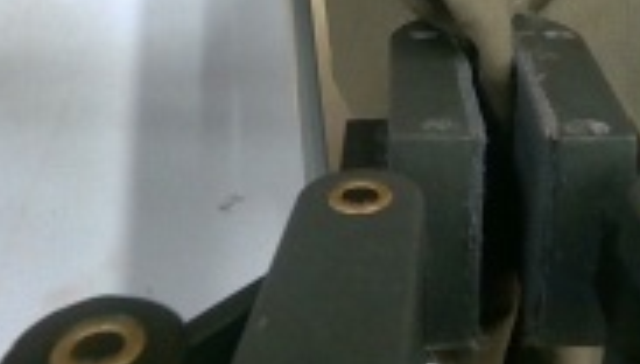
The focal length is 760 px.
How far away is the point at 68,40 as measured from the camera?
28.8 cm

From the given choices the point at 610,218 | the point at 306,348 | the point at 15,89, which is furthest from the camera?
the point at 15,89

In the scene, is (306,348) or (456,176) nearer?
(306,348)

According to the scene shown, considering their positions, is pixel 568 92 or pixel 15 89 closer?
pixel 568 92

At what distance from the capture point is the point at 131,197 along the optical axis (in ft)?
0.876

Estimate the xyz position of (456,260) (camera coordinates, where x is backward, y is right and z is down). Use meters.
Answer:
(-0.085, 0.015, 0.009)

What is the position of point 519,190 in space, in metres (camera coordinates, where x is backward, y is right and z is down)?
(-0.090, 0.024, 0.001)

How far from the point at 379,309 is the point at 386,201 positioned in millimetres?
16

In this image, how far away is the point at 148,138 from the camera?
0.275 metres

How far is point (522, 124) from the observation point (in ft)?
0.293

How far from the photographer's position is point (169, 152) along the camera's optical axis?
0.274 metres

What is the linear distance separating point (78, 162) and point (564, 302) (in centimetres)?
21.7

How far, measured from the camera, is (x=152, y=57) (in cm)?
28.7

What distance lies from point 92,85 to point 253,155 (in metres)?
0.063

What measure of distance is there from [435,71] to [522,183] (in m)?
0.018

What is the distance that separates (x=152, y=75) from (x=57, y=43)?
0.036 metres

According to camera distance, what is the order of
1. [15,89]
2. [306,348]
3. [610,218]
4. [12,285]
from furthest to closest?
[15,89], [12,285], [610,218], [306,348]

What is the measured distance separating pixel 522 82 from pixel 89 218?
20.1cm

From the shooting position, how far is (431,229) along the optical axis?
0.084m

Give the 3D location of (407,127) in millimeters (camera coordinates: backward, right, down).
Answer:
(-82, 10, -6)

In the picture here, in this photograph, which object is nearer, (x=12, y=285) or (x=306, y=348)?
(x=306, y=348)

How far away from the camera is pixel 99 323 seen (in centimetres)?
6.7

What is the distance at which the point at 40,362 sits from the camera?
63 mm
